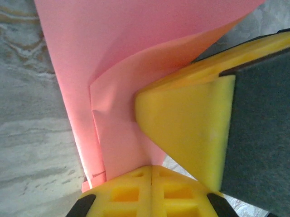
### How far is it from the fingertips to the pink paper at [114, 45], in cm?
around 6.6 cm

